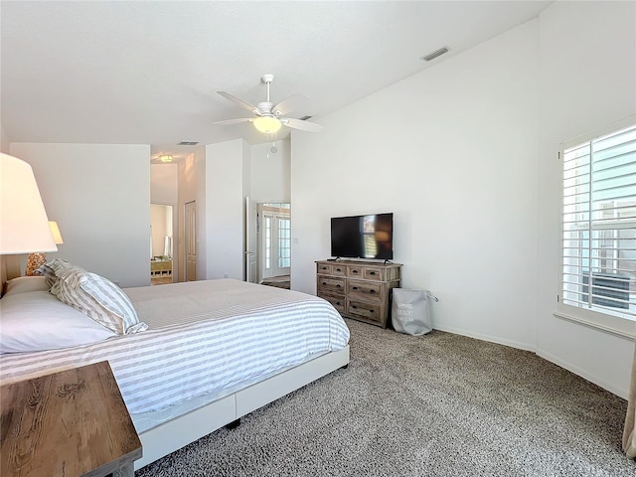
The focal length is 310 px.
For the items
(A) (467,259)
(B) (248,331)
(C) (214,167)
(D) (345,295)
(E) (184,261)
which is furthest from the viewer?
(E) (184,261)

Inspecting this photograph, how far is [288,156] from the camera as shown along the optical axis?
6.43 m

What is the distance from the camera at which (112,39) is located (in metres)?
2.84

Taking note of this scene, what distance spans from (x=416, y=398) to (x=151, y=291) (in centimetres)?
247

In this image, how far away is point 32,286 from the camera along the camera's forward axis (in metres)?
2.18

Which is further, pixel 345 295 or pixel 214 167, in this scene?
pixel 214 167

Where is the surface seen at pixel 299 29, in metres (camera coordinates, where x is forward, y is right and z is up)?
(2.87, -0.17, 1.97)

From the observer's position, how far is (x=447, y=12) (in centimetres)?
284

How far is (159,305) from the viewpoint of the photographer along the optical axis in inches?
91.8

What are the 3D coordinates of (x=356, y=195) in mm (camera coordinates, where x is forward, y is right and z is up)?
(4770, 598, 675)

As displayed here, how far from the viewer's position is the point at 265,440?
5.66ft

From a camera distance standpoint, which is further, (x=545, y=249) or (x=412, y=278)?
(x=412, y=278)

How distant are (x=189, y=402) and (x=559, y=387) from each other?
2.64m

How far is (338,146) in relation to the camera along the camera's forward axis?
504 cm

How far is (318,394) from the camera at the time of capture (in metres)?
2.22

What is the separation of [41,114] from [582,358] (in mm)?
6854

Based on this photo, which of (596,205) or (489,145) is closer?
(596,205)

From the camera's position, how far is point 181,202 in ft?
25.3

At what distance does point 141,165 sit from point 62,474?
20.3 feet

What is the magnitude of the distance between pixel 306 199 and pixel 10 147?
16.8 ft

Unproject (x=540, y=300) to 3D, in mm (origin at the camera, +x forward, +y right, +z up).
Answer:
(2975, 2164, -605)

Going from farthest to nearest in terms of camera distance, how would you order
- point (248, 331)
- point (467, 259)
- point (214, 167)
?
point (214, 167)
point (467, 259)
point (248, 331)

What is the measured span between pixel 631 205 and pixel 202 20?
143 inches
